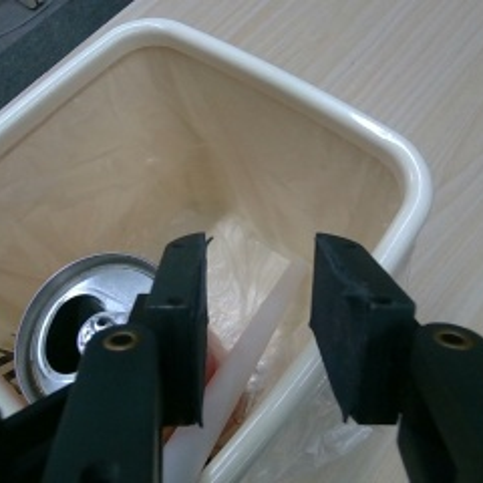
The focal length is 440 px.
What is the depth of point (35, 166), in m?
0.199
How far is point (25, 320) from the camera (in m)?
0.133
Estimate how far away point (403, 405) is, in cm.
7.3
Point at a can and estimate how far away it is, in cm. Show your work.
Position in the image: (83, 300)
Edges: (17, 377), (127, 254)
Apparent size = √((127 − 17)² + (377 − 254)²) = 165 px
Actual size ≈ 4.7 cm
Distance from the camera = focal length × actual size / apparent size = 440 × 4.7 / 165 = 12.5 cm
